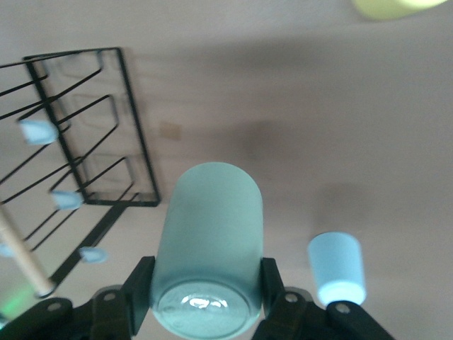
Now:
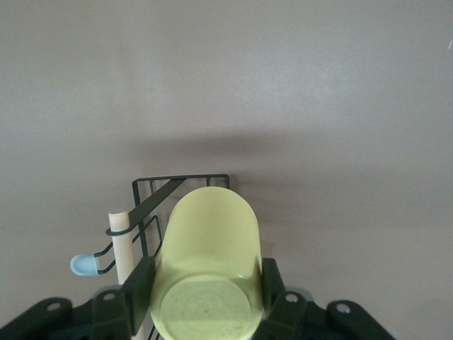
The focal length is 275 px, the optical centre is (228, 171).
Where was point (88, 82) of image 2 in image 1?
out of view
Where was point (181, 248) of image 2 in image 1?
moved
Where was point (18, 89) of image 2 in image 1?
out of view
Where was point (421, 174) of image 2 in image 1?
[335, 38]
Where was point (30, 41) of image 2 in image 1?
out of view
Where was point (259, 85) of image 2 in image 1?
out of view
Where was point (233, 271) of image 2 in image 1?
moved
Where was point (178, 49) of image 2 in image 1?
out of view
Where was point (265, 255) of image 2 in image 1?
[173, 138]
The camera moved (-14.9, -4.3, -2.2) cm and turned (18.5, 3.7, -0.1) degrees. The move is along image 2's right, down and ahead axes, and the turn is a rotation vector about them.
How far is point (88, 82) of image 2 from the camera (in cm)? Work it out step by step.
Match in image 1: out of view, so can't triangulate
Depth by eye ~ 35.8 cm
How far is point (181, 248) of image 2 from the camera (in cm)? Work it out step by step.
Match in image 1: it moved, so can't triangulate
Depth by eye ~ 14.3 cm
